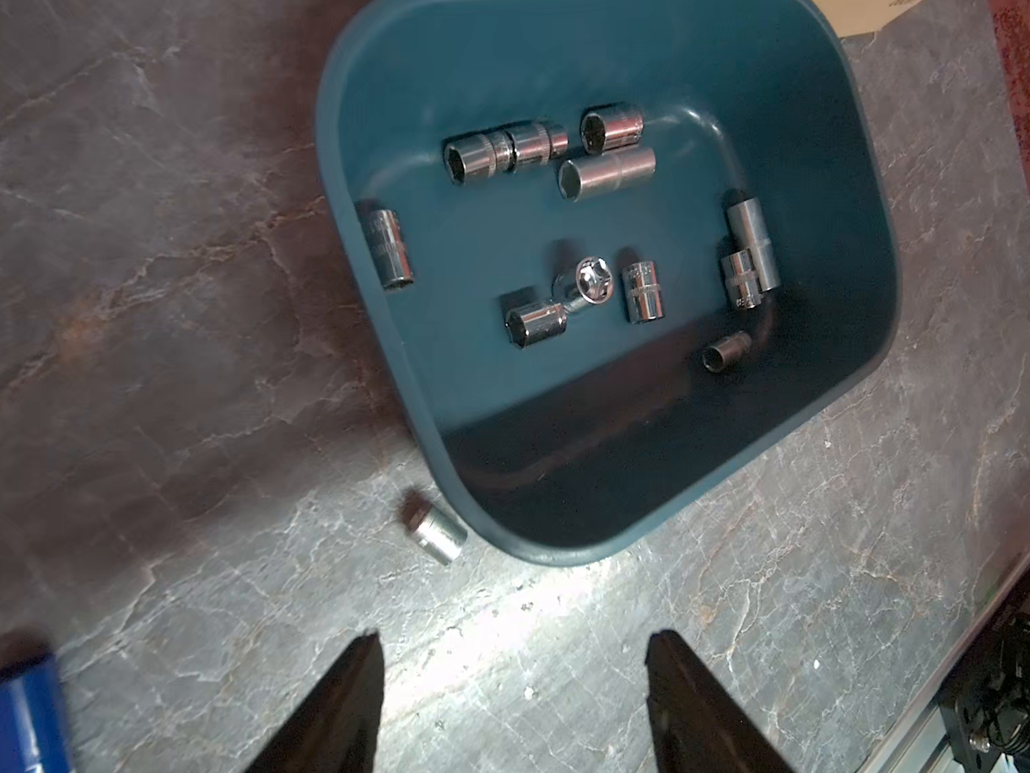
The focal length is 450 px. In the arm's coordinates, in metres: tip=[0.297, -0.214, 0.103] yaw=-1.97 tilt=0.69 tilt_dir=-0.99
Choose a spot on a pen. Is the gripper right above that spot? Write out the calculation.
Pen: at (17, 730)
Going straight down, the gripper lands at: (415, 552)
Error right in the image ≈ -0.110 m
Error up in the image ≈ -0.031 m
Image right, in the arm's axes = (cos(yaw), sin(yaw)) = (cos(-1.97), sin(-1.97)) = (-0.389, -0.921)
Image up, in the arm's axes = (-sin(yaw), cos(yaw)) = (0.921, -0.389)
Move = error right * image right + error up * image up = -0.110 * (-0.389, -0.921) + (-0.031) * (0.921, -0.389) = (0.014, 0.113) m
New position = tip + move = (0.297, -0.214) + (0.014, 0.113) = (0.311, -0.101) m
Distance to move = sqrt(0.014^2 + 0.113^2) = 0.114 m
Lined up (within 0.02 m)? 0.114 >= 0.02, so no
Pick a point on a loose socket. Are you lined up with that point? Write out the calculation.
Loose socket: at (440, 535)
Going straight down, the gripper lands at: (415, 552)
Error right in the image ≈ 0.006 m
Error up in the image ≈ 0.009 m
Image right, in the arm's axes = (cos(yaw), sin(yaw)) = (cos(-1.97), sin(-1.97)) = (-0.389, -0.921)
Image up, in the arm's axes = (-sin(yaw), cos(yaw)) = (0.921, -0.389)
Move = error right * image right + error up * image up = 0.006 * (-0.389, -0.921) + 0.009 * (0.921, -0.389) = (0.006, -0.009) m
New position = tip + move = (0.297, -0.214) + (0.006, -0.009) = (0.303, -0.223) m
Distance to move = sqrt(0.006^2 + (-0.009)^2) = 0.011 m
Lined up (within 0.02 m)? 0.011 < 0.02, so yes
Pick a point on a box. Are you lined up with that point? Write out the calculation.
Box: at (832, 205)
Going straight down, the gripper lands at: (415, 552)
Error right in the image ≈ 0.204 m
Error up in the image ≈ 0.155 m
Image right, in the arm's axes = (cos(yaw), sin(yaw)) = (cos(-1.97), sin(-1.97)) = (-0.389, -0.921)
Image up, in the arm's axes = (-sin(yaw), cos(yaw)) = (0.921, -0.389)
Move = error right * image right + error up * image up = 0.204 * (-0.389, -0.921) + 0.155 * (0.921, -0.389) = (0.063, -0.248) m
New position = tip + move = (0.297, -0.214) + (0.063, -0.248) = (0.360, -0.462) m
Distance to move = sqrt(0.063^2 + (-0.248)^2) = 0.256 m
Lined up (within 0.02 m)? 0.256 >= 0.02, so no
